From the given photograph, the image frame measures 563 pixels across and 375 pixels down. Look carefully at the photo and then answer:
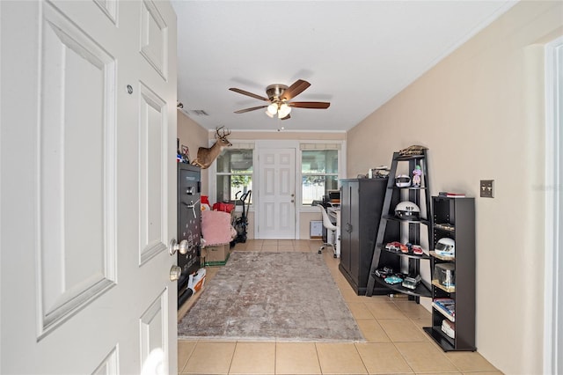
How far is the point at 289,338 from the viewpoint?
2021 mm

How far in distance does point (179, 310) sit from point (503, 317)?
2.68m

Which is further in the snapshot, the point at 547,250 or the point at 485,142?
the point at 485,142

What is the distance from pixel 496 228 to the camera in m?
1.71

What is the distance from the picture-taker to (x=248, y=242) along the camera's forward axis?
527 centimetres

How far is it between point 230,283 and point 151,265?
8.04 ft

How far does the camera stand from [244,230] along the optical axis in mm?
5219

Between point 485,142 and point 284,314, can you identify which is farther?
point 284,314

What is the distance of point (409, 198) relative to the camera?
110 inches

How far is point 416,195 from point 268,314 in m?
1.99

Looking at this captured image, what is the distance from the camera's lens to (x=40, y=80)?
0.42 metres

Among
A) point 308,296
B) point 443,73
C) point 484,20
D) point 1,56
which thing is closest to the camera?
point 1,56

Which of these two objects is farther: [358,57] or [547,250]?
[358,57]

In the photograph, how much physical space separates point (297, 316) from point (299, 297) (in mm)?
403

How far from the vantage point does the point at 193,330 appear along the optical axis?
2.12 metres

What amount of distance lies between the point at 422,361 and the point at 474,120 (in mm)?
1859

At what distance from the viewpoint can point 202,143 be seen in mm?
5062

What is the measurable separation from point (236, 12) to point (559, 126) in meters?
2.13

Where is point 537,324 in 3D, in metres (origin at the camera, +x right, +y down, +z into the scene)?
(1.56, 0.83, 1.48)

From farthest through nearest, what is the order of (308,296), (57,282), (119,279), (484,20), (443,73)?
(308,296) > (443,73) > (484,20) > (119,279) > (57,282)

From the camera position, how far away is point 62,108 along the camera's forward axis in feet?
1.56

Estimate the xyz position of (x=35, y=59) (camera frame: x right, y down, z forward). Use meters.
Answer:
(-0.41, -0.22, 0.41)

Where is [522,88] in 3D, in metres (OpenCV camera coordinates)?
(1.52, -0.62, 1.53)
